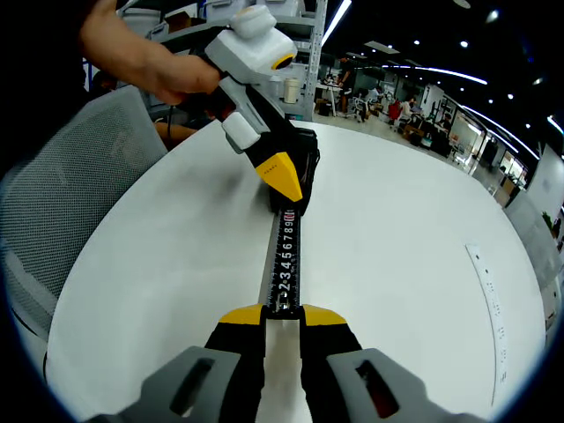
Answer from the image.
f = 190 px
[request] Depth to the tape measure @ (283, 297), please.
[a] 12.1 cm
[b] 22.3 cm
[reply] [a] 12.1 cm
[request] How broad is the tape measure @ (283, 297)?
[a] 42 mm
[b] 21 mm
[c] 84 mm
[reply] [b] 21 mm
